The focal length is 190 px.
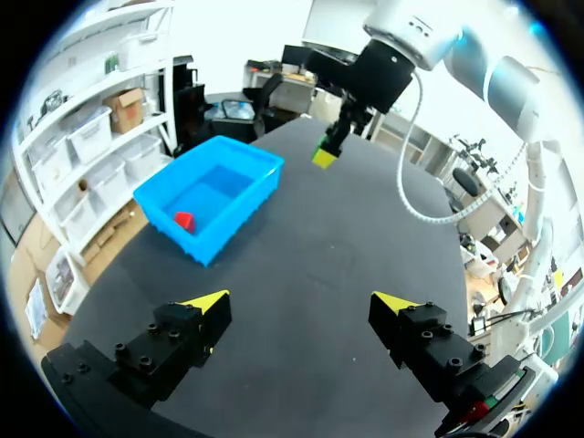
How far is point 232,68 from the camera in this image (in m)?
1.676

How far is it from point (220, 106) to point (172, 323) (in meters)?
1.965

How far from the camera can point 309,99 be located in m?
2.546

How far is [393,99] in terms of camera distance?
0.519 feet

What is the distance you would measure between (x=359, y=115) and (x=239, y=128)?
1079mm

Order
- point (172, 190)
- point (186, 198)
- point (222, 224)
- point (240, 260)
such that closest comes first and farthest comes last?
point (222, 224)
point (240, 260)
point (172, 190)
point (186, 198)

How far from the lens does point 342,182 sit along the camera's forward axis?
470 millimetres

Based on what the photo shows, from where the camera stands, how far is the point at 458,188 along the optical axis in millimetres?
1893

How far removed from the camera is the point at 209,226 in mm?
217

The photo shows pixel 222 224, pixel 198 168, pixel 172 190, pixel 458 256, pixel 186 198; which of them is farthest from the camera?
pixel 458 256

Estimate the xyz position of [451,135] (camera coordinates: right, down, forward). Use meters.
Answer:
(2.317, -1.349, 2.044)

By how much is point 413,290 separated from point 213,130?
1.248m

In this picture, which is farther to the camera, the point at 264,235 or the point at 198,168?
the point at 198,168

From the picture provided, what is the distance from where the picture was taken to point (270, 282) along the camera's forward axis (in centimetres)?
26.1

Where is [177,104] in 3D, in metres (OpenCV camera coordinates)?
(-0.944, -0.915, 1.047)

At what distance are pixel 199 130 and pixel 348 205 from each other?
1156 mm

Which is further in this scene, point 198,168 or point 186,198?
point 198,168

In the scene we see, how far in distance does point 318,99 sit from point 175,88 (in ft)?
4.277

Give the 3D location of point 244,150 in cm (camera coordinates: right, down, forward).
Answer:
(-11.1, -14.5, 35.2)

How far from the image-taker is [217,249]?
26.5 cm

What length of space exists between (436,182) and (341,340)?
0.774 meters

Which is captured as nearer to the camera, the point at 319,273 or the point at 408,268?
the point at 319,273

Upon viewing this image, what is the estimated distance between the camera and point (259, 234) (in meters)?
0.310
